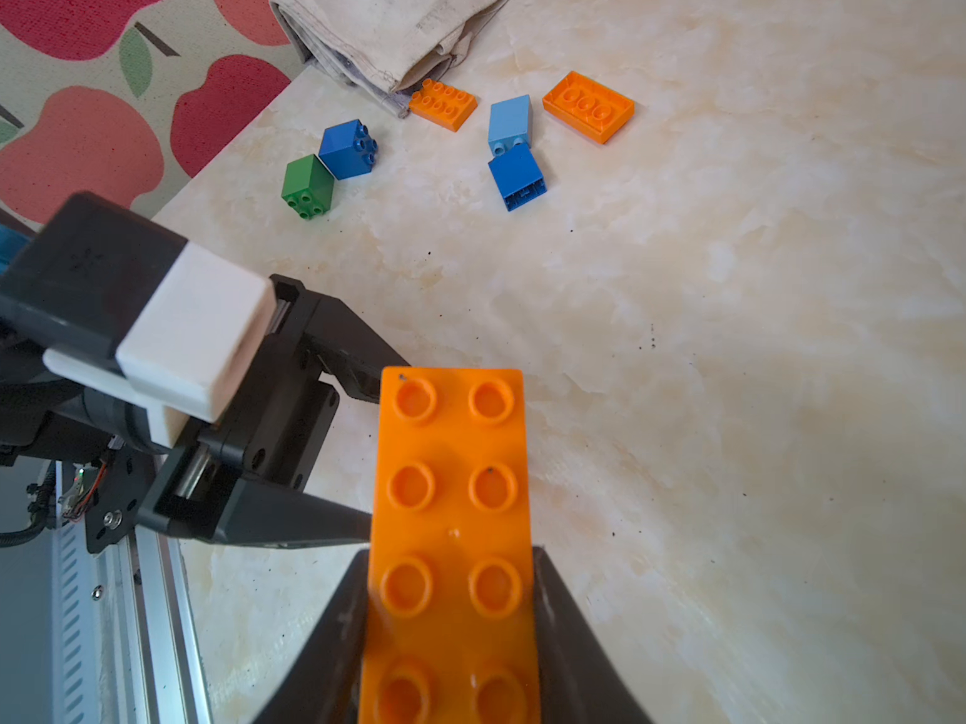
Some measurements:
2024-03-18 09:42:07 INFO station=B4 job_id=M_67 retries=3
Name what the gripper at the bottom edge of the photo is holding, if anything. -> An orange toy brick.
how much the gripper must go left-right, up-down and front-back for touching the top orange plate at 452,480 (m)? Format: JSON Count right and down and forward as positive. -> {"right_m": 0.001, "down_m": -0.025, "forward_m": 0.002}
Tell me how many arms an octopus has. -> An octopus has eight arms.
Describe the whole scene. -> A gripper at the bottom of the view holds an orange toy brick above a cream, marble-patterned surface, with a second black and white gripper reaching in from the left. Several blue, green and orange bricks lie farther back near a folded pale cloth. A fabric or surface with a red and pink fruit pattern shows in the upper left corner.
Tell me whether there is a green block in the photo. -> Yes, there is.
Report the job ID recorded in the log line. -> The job ID is M_67.
